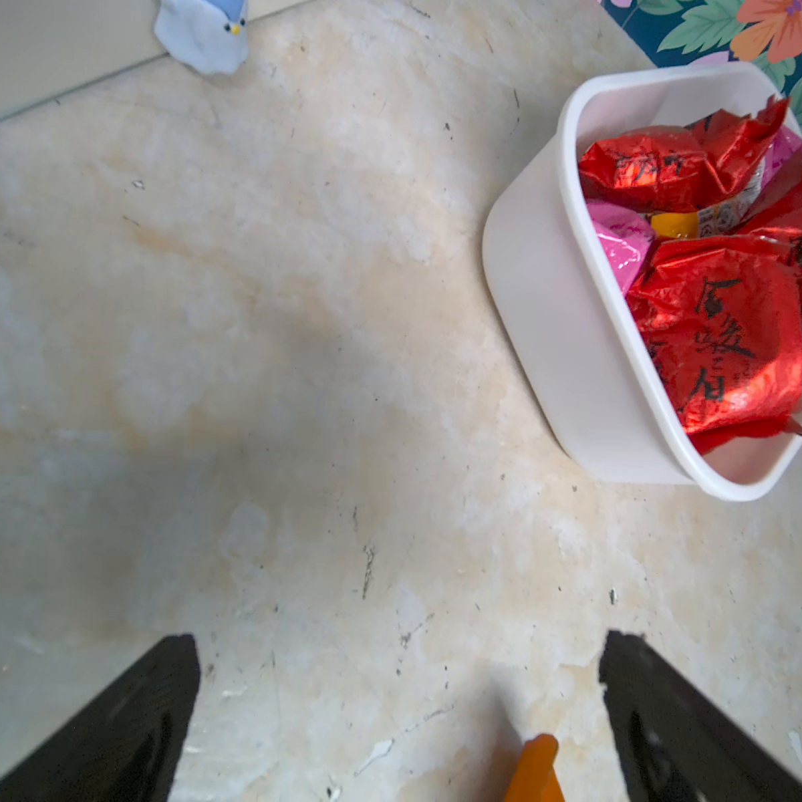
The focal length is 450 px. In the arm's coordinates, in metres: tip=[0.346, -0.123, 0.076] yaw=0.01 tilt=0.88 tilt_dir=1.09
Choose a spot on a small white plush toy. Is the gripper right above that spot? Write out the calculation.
Small white plush toy: at (200, 29)
Going straight down, the gripper lands at: (317, 614)
Error right in the image ≈ -0.057 m
Error up in the image ≈ 0.163 m
Image right, in the arm's axes = (cos(yaw), sin(yaw)) = (cos(0.01), sin(0.01)) = (1.000, 0.010)
Image up, in the arm's axes = (-sin(yaw), cos(yaw)) = (-0.010, 1.000)
Move = error right × image right + error up × image up = -0.057 × (1.000, 0.010) + 0.163 × (-0.010, 1.000) = (-0.059, 0.162) m
Target = tip + move = (0.346, -0.123) + (-0.059, 0.162) = (0.287, 0.039) m
Length of the move = √((-0.059)² + 0.162²) = 0.172 m
Lined up (within 0.02 m)? 0.172 ≥ 0.02, so no
